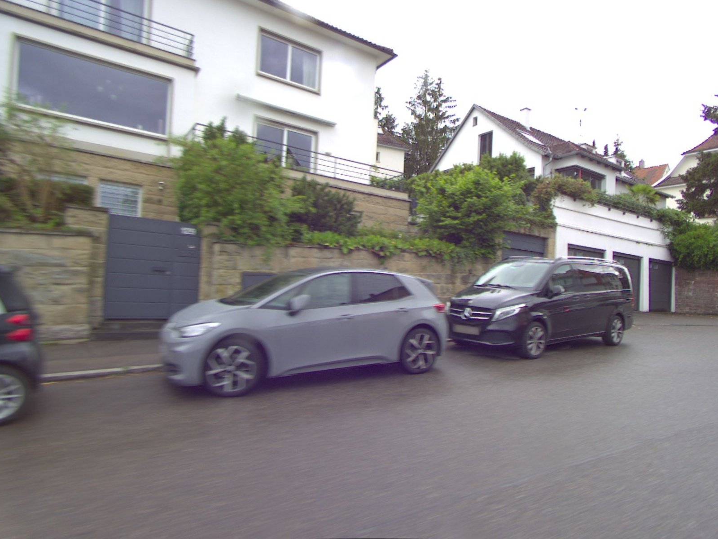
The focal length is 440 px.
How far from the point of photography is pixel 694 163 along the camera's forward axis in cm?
2437

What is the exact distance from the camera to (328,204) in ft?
39.3

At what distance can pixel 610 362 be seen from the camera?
749 centimetres

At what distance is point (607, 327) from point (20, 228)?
1171cm

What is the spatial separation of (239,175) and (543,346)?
740cm

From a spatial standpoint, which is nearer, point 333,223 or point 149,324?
point 149,324

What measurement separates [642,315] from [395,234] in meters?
9.32

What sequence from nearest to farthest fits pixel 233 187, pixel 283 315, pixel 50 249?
pixel 283 315 < pixel 50 249 < pixel 233 187

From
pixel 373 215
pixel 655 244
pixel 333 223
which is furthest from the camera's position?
pixel 655 244

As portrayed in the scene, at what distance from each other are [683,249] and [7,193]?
24926 mm

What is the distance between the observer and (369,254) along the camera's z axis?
38.1 ft

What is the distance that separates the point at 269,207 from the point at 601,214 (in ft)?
47.9

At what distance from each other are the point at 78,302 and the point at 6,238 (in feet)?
4.81

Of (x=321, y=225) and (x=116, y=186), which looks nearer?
(x=321, y=225)

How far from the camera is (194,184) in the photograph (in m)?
9.26

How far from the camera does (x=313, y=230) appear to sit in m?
11.4

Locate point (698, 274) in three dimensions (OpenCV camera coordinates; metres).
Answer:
(15.94, 0.22, 20.19)

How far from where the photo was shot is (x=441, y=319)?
6.91 m

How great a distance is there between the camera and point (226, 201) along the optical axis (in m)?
9.93

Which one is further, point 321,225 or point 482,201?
point 482,201

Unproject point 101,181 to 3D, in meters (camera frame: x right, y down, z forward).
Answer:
(-7.27, -2.39, 12.75)

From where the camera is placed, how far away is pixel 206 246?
378 inches

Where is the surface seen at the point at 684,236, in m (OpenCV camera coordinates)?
(14.99, -1.48, 19.89)
